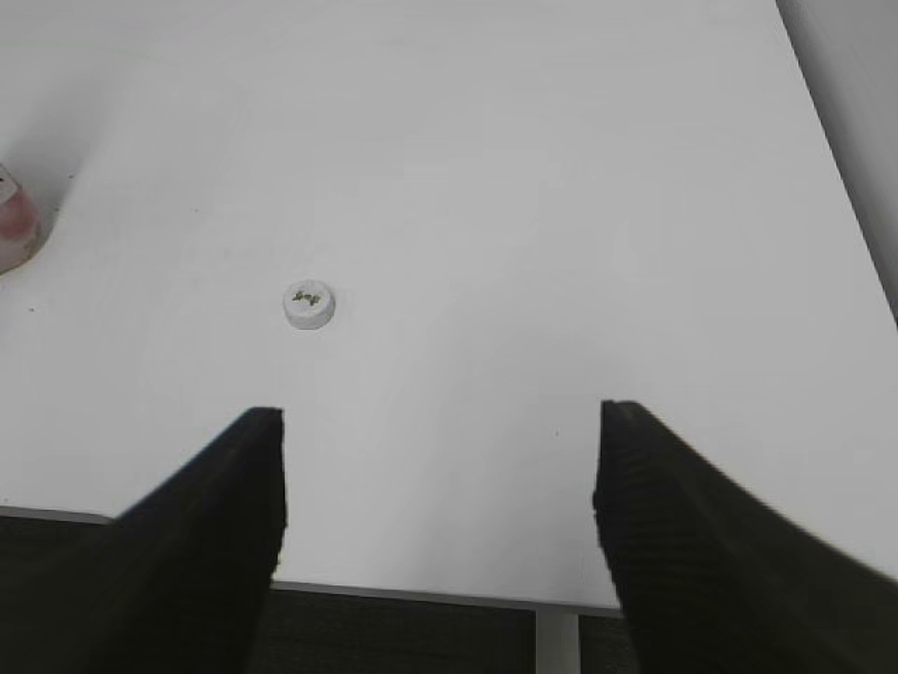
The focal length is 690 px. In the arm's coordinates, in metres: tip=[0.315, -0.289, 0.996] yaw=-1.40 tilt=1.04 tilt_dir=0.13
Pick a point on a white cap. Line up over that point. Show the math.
White cap: pixel (310, 305)
Going straight down, the gripper lands at: (408, 663)
Error right in the picture ≈ -0.061 m
Error up in the picture ≈ 0.189 m
Picture right, in the arm's axes = (cos(yaw), sin(yaw)) = (cos(-1.40), sin(-1.40)) = (0.170, -0.985)
Picture up, in the arm's axes = (-sin(yaw), cos(yaw)) = (0.985, 0.170)
Move = error right · picture right + error up · picture up = -0.061 · (0.170, -0.985) + 0.189 · (0.985, 0.170) = (0.176, 0.092) m
Goal = tip + move = (0.315, -0.289) + (0.176, 0.092) = (0.491, -0.197) m
Distance to move = √(0.176² + 0.092²) = 0.199 m
Lined up before the move (within 0.02 m)? 0.199 ≥ 0.02, so no
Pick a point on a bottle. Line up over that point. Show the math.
Bottle: pixel (20, 225)
Going straight down, the gripper lands at: (408, 663)
Error right in the picture ≈ -0.240 m
Error up in the picture ≈ 0.243 m
Picture right, in the arm's axes = (cos(yaw), sin(yaw)) = (cos(-1.40), sin(-1.40)) = (0.170, -0.985)
Picture up, in the arm's axes = (-sin(yaw), cos(yaw)) = (0.985, 0.170)
Move = error right · picture right + error up · picture up = -0.240 · (0.170, -0.985) + 0.243 · (0.985, 0.170) = (0.199, 0.278) m
Goal = tip + move = (0.315, -0.289) + (0.199, 0.278) = (0.514, -0.011) m
Distance to move = √(0.199² + 0.278²) = 0.342 m
Lined up before the move (within 0.02 m)? 0.342 ≥ 0.02, so no
